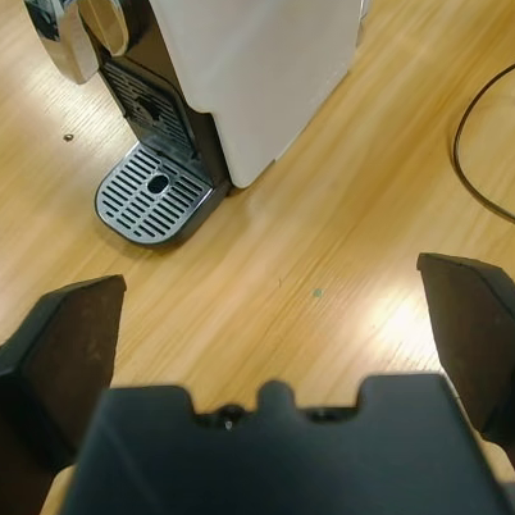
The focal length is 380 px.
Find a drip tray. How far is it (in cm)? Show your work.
Location: (153, 200)
Edges: (111, 171), (192, 229)
Size in the image = √((192 - 111)² + (229 - 171)²) = 100 px
Actual size ≈ 8.5 cm
Depth = focal length × actual size / size in the image = 380 × 8.5 / 100 = 32.3 cm
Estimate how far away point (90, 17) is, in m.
0.183
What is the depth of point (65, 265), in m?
0.327
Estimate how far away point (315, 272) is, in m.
0.312
